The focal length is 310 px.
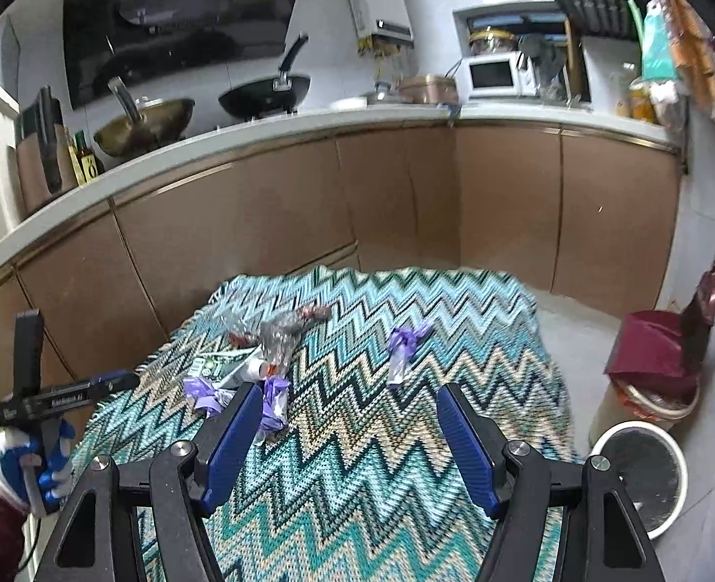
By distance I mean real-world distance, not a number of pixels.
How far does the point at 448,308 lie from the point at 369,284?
15.6 cm

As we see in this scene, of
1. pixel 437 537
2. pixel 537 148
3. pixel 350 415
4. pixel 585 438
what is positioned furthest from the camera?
pixel 537 148

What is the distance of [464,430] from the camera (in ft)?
0.285

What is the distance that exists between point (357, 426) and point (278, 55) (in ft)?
4.671

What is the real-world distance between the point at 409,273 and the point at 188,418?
42.3cm

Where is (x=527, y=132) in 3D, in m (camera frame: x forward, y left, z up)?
(0.851, -0.599, 0.568)

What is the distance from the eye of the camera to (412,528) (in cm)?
18.6

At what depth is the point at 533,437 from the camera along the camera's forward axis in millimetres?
231

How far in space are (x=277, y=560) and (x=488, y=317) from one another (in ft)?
1.295

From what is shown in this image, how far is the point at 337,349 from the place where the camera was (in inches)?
15.87

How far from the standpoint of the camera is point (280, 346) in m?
0.380

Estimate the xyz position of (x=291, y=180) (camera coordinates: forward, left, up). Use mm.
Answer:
(695, 158, 269)

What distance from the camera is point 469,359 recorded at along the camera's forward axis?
342mm

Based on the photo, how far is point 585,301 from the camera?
0.943m

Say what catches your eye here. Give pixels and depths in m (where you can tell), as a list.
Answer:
- lone purple wrapper (404, 340): 0.364 m
- white-rimmed bin (637, 474)
- cloth (354, 459): 0.255 m
- microwave (495, 76): 1.193 m
- maroon dustpan (652, 351)

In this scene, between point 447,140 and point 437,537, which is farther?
point 447,140

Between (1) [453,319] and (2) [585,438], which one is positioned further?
(2) [585,438]

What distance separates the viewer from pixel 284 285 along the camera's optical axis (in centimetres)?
59.4
